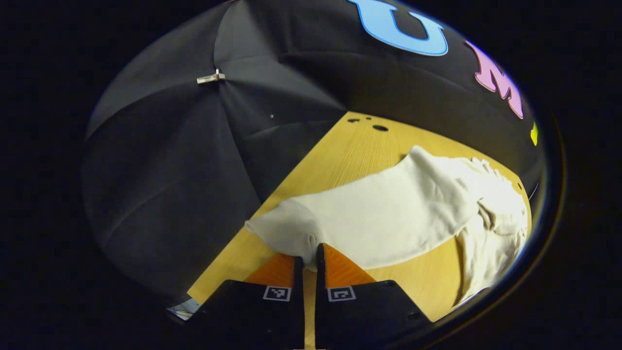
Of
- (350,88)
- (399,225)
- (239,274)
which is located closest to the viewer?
(239,274)

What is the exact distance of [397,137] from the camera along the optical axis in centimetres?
39.6

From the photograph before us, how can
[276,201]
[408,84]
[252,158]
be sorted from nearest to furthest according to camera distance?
[276,201], [408,84], [252,158]

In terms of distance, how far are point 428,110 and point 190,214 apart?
0.909 meters

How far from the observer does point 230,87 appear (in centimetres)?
37.3

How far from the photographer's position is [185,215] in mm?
382

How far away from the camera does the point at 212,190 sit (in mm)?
462

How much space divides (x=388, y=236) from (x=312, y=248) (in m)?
0.107

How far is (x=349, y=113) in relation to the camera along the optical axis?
0.537 metres

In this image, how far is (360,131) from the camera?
423mm

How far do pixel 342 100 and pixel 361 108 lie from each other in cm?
7.7

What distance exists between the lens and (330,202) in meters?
0.211

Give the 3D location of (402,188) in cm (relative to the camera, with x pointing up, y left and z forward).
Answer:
(-1.9, -15.1, 22.3)

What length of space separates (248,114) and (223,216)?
43.9 cm

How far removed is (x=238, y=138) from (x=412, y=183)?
0.529 m

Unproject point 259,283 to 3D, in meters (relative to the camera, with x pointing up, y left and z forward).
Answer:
(-0.071, 0.030, 0.070)

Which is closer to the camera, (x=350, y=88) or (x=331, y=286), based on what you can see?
(x=331, y=286)

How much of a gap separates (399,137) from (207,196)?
2.147 ft

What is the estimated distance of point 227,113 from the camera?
0.418 metres

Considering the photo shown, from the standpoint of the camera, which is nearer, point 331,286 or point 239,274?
point 331,286

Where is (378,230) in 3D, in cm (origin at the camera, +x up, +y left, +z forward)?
(-7.4, -8.7, 17.5)

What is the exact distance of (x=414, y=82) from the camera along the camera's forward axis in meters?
0.312

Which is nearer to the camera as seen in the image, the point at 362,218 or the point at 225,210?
the point at 362,218
